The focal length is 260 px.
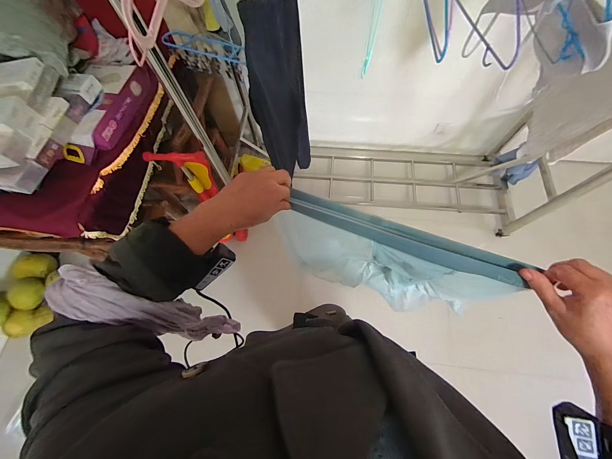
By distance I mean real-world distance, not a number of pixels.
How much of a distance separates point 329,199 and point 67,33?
1275 mm

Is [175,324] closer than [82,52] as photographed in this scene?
Yes

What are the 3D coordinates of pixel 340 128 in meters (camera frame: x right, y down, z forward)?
(0.209, -0.620, 1.588)

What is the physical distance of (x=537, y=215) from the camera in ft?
4.264

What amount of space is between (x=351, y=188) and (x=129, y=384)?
4.751 feet

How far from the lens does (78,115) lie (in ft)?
2.820

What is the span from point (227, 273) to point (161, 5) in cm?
117.1

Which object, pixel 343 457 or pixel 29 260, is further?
pixel 29 260

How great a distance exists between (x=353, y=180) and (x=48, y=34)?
139.2 centimetres

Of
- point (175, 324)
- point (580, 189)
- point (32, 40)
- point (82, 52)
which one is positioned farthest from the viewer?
point (580, 189)

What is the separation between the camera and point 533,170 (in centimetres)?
136.5

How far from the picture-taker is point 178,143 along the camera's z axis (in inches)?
40.73

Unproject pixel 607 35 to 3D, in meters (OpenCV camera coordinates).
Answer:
(0.465, -0.299, 0.400)

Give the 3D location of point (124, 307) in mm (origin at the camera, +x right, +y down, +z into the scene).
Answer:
(-195, 83, 278)

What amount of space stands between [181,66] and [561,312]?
1558 mm

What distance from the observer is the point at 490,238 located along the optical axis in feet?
4.878

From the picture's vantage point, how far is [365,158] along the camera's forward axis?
1.704 m

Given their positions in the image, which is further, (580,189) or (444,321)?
(444,321)

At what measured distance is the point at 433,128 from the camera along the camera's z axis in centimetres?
159.3

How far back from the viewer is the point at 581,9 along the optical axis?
0.428 meters

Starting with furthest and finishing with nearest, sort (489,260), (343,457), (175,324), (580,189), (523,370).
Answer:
(523,370)
(580,189)
(489,260)
(175,324)
(343,457)

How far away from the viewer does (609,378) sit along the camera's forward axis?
0.280 meters

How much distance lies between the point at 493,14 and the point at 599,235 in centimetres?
144.6
